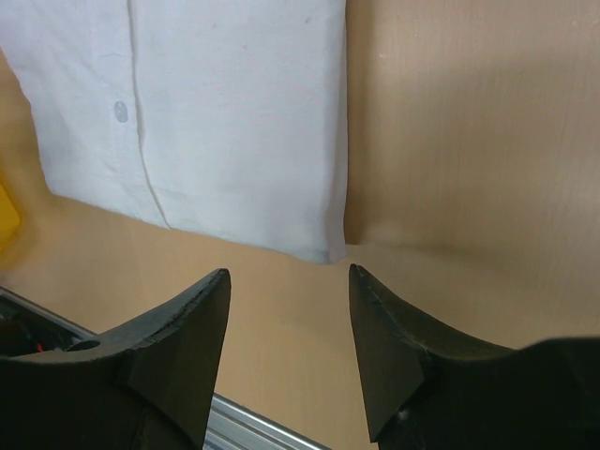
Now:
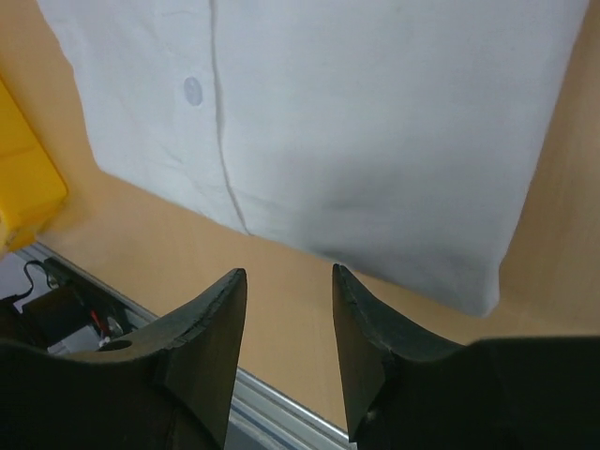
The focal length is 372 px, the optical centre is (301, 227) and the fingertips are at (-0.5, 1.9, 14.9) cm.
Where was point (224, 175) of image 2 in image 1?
[145, 176]
